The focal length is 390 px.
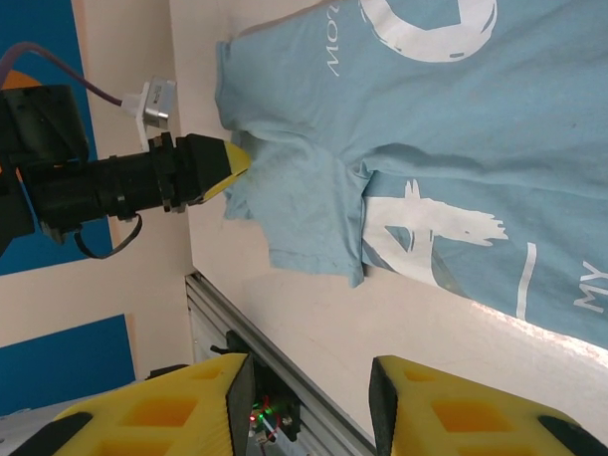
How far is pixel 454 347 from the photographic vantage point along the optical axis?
0.270m

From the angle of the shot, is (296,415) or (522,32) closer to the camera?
(522,32)

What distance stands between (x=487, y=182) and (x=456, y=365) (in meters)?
0.131

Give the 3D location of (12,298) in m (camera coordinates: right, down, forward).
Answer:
(-0.471, 0.113, 0.627)

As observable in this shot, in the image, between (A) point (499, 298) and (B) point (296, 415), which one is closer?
(A) point (499, 298)

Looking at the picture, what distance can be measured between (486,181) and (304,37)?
0.698 ft

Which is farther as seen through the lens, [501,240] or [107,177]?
[107,177]

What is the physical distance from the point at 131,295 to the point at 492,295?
67.2 centimetres

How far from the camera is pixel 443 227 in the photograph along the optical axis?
256mm

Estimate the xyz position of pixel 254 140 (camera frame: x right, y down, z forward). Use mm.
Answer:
(-58, -101, 455)

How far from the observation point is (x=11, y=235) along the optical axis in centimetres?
32.0

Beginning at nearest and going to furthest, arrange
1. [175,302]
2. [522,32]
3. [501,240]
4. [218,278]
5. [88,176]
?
[522,32], [501,240], [88,176], [218,278], [175,302]

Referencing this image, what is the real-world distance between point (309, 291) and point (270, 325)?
12.4 centimetres

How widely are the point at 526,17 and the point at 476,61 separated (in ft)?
0.103

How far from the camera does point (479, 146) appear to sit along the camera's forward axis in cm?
22.9

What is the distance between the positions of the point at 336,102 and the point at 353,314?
0.617 feet

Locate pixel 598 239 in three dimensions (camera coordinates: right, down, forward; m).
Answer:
(0.143, 0.006, 0.186)

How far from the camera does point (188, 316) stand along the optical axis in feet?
2.691

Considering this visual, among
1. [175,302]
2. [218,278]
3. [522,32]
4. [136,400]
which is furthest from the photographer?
[175,302]

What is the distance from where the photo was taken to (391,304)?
0.315 meters

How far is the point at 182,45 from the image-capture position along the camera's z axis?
598 mm

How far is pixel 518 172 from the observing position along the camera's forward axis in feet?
0.695

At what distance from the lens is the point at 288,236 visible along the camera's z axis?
1.418 ft
